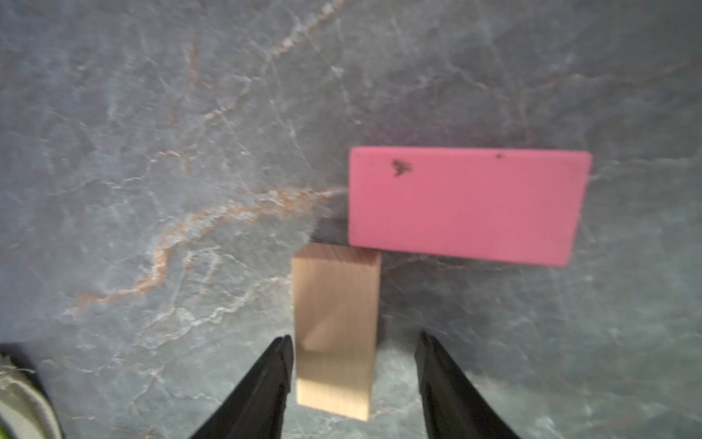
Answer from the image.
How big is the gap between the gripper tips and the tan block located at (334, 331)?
0.7 in
